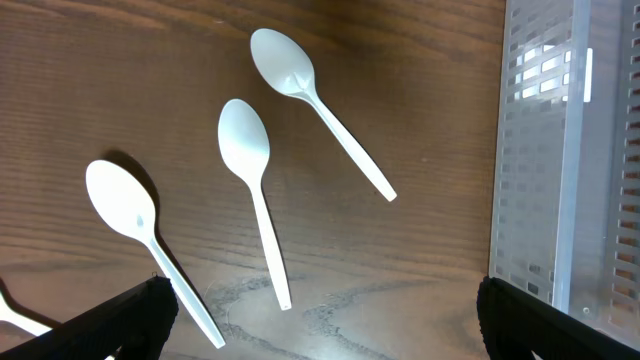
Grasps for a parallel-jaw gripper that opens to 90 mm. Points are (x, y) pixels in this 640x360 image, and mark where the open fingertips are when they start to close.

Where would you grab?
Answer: [[97, 228], [162, 181]]

